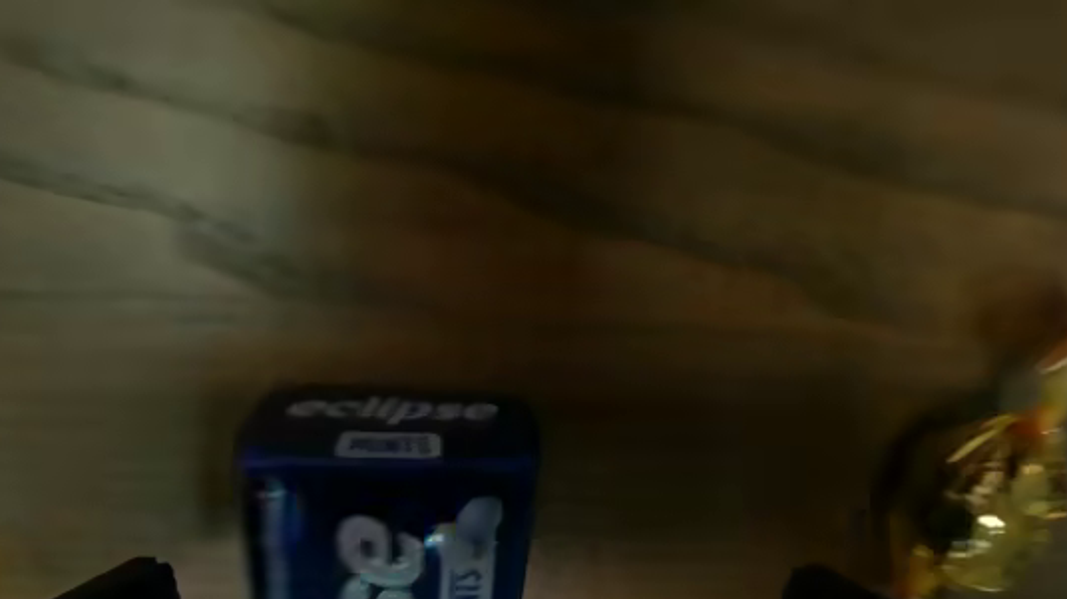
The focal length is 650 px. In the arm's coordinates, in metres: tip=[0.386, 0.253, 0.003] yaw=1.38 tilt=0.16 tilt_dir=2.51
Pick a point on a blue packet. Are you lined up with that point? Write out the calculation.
Blue packet: pixel (391, 580)
Going straight down, the gripper lands at: (485, 564)
Error right in the picture ≈ -0.014 m
Error up in the picture ≈ 0.002 m
Picture right, in the arm's axes = (cos(yaw), sin(yaw)) = (cos(1.38), sin(1.38)) = (0.190, 0.982)
Picture up, in the arm's axes = (-sin(yaw), cos(yaw)) = (-0.982, 0.190)
Move = error right * picture right + error up * picture up = -0.014 * (0.190, 0.982) + 0.002 * (-0.982, 0.190) = (-0.005, -0.013) m
Goal = tip + move = (0.386, 0.253) + (-0.005, -0.013) = (0.381, 0.240) m
Distance to move = sqrt((-0.005)^2 + (-0.013)^2) = 0.014 m
Lined up (within 0.02 m)? 0.014 < 0.02, so yes
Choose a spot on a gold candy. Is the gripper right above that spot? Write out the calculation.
Gold candy: pixel (976, 500)
Going straight down, the gripper lands at: (485, 564)
Error right in the picture ≈ 0.080 m
Error up in the picture ≈ 0.008 m
Picture right, in the arm's axes = (cos(yaw), sin(yaw)) = (cos(1.38), sin(1.38)) = (0.190, 0.982)
Picture up, in the arm's axes = (-sin(yaw), cos(yaw)) = (-0.982, 0.190)
Move = error right * picture right + error up * picture up = 0.080 * (0.190, 0.982) + 0.008 * (-0.982, 0.190) = (0.007, 0.080) m
Goal = tip + move = (0.386, 0.253) + (0.007, 0.080) = (0.393, 0.333) m
Distance to move = sqrt(0.007^2 + 0.080^2) = 0.080 m
Lined up (within 0.02 m)? 0.080 >= 0.02, so no
